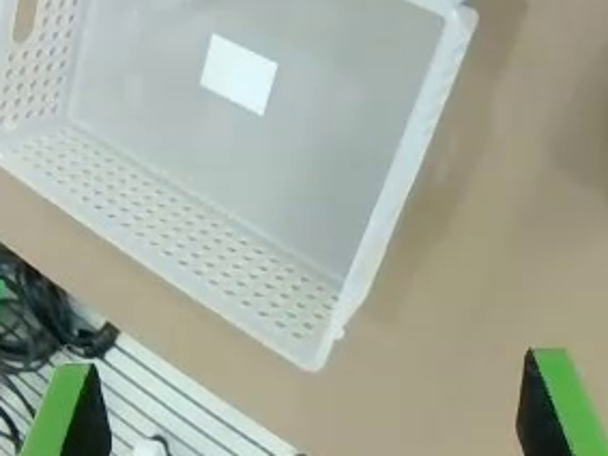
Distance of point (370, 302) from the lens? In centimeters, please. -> 48.3 cm.
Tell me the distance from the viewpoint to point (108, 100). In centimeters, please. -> 53.5 cm.
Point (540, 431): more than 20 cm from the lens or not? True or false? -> False.
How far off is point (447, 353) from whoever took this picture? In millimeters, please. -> 467 mm.
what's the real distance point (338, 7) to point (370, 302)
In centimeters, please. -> 18.0 cm.
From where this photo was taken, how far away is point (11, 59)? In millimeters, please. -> 491 mm.
